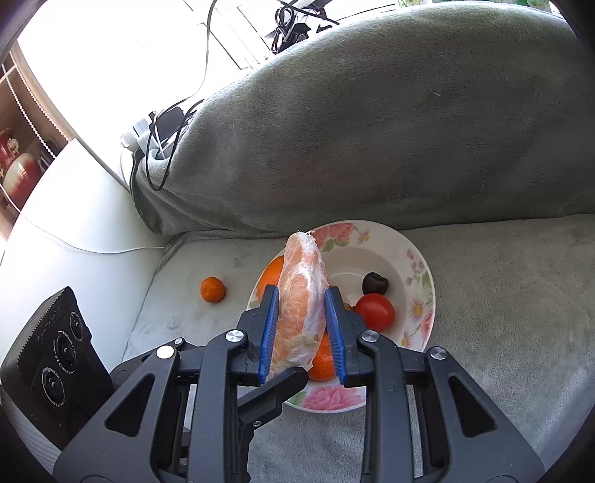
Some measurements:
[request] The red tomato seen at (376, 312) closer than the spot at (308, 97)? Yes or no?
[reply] No
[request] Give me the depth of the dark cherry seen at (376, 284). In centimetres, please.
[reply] 18.2 centimetres
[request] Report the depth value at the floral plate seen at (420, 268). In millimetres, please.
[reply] 160 millimetres
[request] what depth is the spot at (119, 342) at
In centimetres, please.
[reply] 36.8 centimetres
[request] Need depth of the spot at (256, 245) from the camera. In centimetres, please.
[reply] 33.4 centimetres
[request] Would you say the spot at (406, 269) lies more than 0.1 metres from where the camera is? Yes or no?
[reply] Yes
